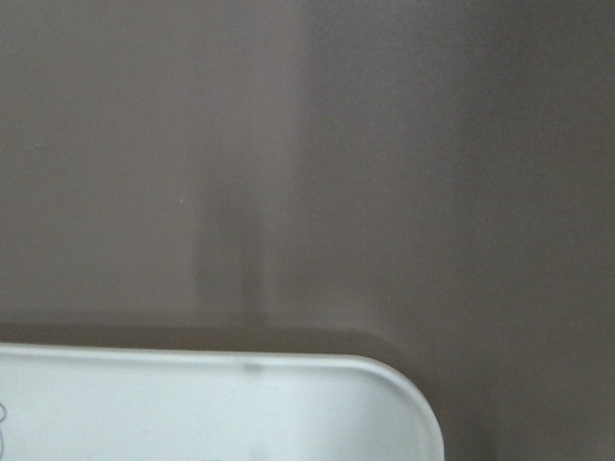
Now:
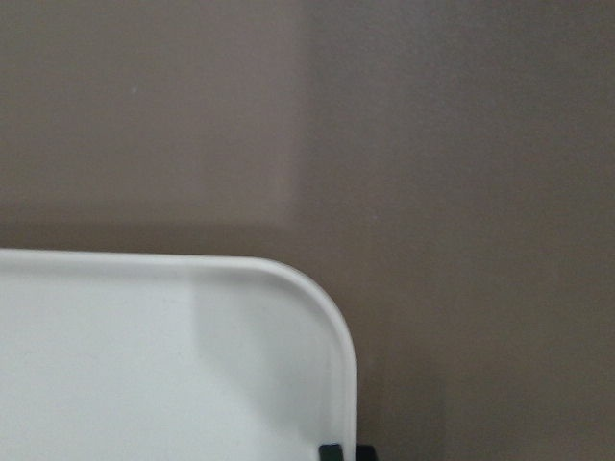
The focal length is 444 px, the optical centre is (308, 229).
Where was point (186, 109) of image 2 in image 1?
[213, 204]
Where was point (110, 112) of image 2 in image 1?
[149, 209]
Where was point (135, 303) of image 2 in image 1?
[180, 370]
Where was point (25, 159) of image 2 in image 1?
[78, 250]
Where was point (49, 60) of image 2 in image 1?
[94, 167]
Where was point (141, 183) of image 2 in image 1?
[179, 267]
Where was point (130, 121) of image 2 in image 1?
[166, 215]
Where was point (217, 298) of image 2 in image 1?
[250, 362]
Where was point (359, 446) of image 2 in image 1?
out of view
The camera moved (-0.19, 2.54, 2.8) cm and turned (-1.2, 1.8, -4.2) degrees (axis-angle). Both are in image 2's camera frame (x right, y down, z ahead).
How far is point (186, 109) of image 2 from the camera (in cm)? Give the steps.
Match in image 1: (213, 204)
Lens distortion: small
Without the rotation = (213, 204) rotated by (1.2, -1.8, 4.2) degrees = (201, 187)
Disparity in y = 187 - 109 = 78 px
Pixels from centre = 187 - 229 = -42 px
Depth = (focal length × move down - pixels from centre × move ahead) / disparity = (444 × 2.54 - (-42) × 2.8) / 78 = (1127.76 - (-117.6)) / 78 = 1245.36 / 78 = 16.0 cm
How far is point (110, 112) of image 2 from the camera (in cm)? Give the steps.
Match in image 1: (149, 209)
Lens distortion: small
Without the rotation = (149, 209) rotated by (1.2, -1.8, 4.2) degrees = (135, 187)
Disparity in y = 187 - 112 = 75 px
Pixels from centre = 187 - 229 = -42 px
Depth = (focal length × move down - pixels from centre × move ahead) / disparity = (444 × 2.54 - (-42) × 2.8) / 75 = (1127.76 - (-117.6)) / 75 = 1245.36 / 75 = 16.6 cm
